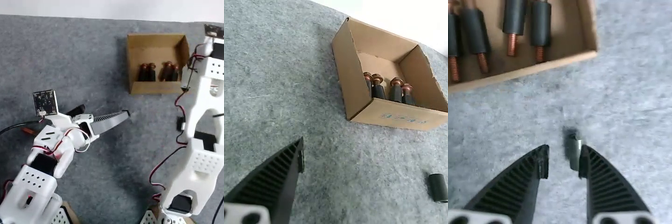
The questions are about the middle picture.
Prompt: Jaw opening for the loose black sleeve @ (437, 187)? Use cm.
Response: Maybe 2.0 cm.

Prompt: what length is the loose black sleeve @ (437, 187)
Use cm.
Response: Around 3.5 cm long.

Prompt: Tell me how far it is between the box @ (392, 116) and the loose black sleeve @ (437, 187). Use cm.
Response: Close to 10.7 cm.

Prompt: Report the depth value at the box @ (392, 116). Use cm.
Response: 27.6 cm.

